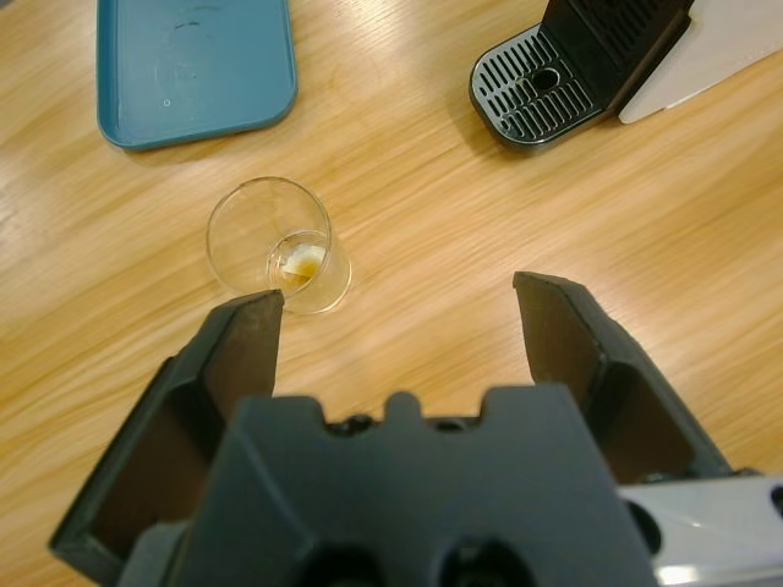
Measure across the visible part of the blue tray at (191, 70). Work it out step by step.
True size: about 17.4 cm
Opposite edges: (97, 74), (295, 74)
Size in the image = 295 - 97 = 198 px
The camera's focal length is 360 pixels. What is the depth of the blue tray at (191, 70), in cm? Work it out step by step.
Distance from the camera = focal length * true size / size in the image = 360 * 17.4 / 198 = 31.6 cm
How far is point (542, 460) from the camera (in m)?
0.05
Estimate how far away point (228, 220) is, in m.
0.21
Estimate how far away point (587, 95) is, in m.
0.26
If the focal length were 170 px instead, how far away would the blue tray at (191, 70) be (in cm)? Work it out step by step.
Distance from the camera = focal length * true size / size in the image = 170 * 17.4 / 198 = 14.9 cm
